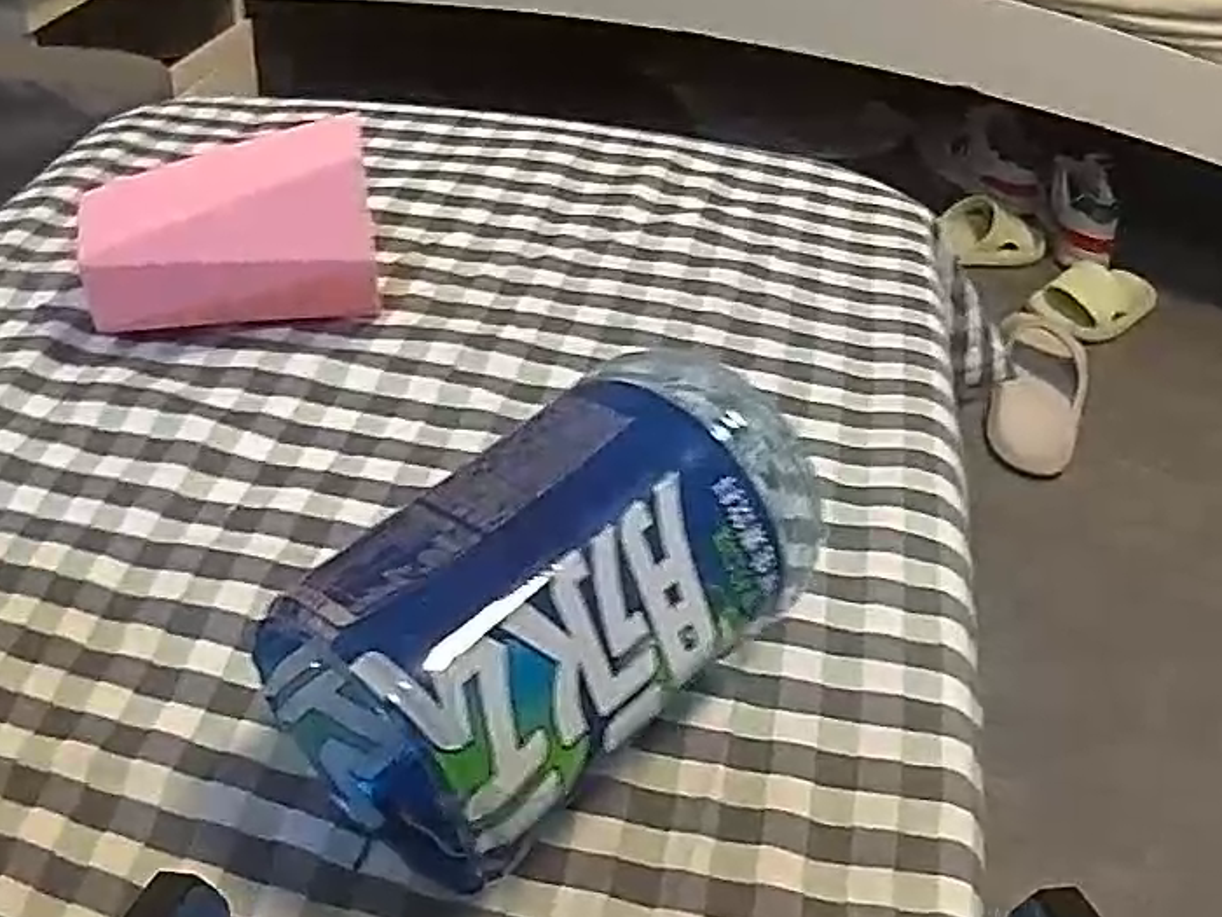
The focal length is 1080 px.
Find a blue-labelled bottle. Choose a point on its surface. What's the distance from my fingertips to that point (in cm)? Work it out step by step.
Where the fingertips would meet: at (628, 891), depth ≈ 12.9 cm
Blue-labelled bottle: at (510, 624), depth ≈ 18.3 cm
Forward = object depth − fingertip depth = 18.3 − 12.9 = 5.4 cm
Right of the fingertips ≈ -2.0 cm
Down from the fingertips ≈ -3.1 cm
Straight-line distance = √(forward² + right² + down²) = √(5.4² + (-2.0)² + (-3.1)²) = 6.5 cm
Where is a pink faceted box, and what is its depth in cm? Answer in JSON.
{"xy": [248, 229], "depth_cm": 30.3}
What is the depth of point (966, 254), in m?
1.385
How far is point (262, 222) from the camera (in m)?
0.303
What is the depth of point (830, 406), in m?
0.336
